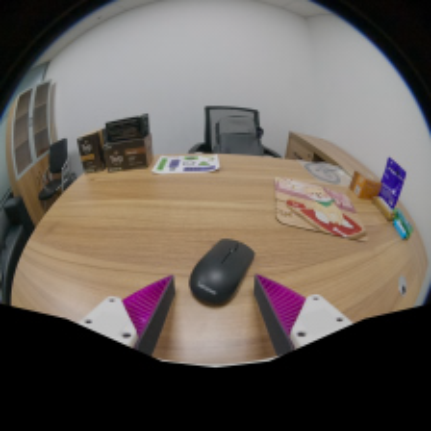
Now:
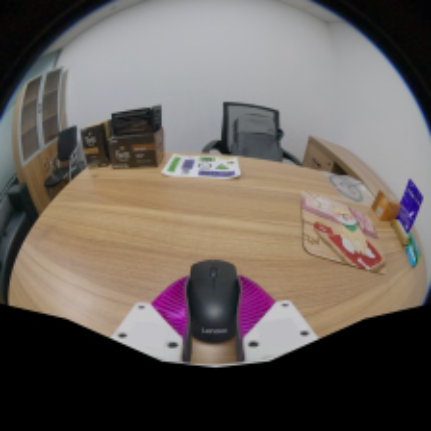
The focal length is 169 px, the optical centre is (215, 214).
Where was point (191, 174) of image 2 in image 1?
[177, 170]
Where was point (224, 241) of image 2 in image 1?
[206, 217]
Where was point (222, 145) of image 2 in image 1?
[206, 147]
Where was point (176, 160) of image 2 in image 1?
[163, 161]
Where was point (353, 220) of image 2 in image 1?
[327, 197]
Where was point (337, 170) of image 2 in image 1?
[317, 159]
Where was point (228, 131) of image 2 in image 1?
[210, 134]
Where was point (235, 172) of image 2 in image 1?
[215, 166]
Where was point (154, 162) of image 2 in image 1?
[145, 163]
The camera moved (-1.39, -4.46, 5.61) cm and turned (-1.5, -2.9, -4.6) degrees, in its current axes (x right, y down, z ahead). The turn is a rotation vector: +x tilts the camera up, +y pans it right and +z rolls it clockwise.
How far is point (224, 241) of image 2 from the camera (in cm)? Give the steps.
Same point in image 1: (206, 217)
Lens distortion: small
Without the rotation = (206, 217) rotated by (1.5, 2.9, 4.6) degrees = (215, 212)
Disparity in y = 212 - 241 = -29 px
Pixels from centre = 212 - 214 = -2 px
Depth = (focal length * move down - pixels from centre * move ahead) / disparity = (169 * (-4.46) - (-2) * 5.61) / (-29) = (-753.74 - (-11.22)) / (-29) = -742.52 / (-29) = 25.6 cm
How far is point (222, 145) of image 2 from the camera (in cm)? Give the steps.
Same point in image 1: (206, 147)
Lens distortion: too large to triangulate
Estimated depth ~ 111.8 cm
